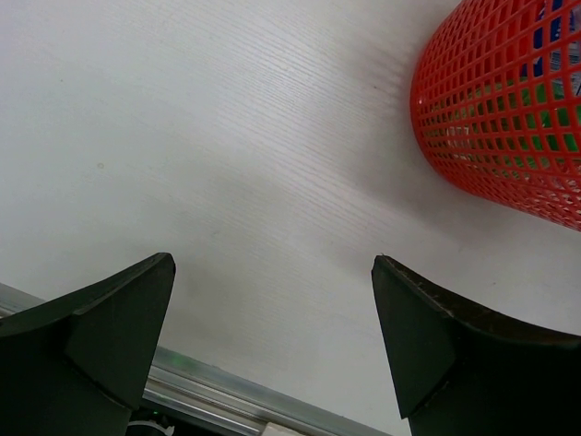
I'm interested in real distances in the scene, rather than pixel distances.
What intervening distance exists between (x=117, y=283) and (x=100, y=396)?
31mm

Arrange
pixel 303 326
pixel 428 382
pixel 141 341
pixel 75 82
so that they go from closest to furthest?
pixel 428 382 → pixel 141 341 → pixel 75 82 → pixel 303 326

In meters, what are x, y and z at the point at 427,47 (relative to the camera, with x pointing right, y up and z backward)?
(0.112, 0.140, -0.298)

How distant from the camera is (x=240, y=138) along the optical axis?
1.012ft

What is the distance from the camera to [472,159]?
0.244 meters

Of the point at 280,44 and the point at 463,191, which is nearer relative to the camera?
the point at 280,44

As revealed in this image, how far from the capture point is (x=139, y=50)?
11.40 inches

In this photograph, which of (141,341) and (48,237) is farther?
(48,237)

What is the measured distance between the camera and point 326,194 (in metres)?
0.324

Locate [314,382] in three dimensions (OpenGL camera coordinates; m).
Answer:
(0.024, -0.159, -0.347)

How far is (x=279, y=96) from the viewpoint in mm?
308

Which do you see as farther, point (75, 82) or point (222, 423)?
point (222, 423)

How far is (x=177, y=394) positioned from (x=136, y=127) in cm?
24.7

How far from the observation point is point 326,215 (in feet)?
1.070

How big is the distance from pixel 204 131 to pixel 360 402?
29.7 centimetres

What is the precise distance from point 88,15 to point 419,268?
356mm

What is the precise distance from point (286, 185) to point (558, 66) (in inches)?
8.13

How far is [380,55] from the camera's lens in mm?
313

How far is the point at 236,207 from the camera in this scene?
0.316 metres

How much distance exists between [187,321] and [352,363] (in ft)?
0.533

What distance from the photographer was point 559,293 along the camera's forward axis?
367 mm

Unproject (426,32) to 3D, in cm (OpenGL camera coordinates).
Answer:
(11.8, 16.1, -31.6)

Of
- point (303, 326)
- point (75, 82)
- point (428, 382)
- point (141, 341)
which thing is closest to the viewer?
point (428, 382)
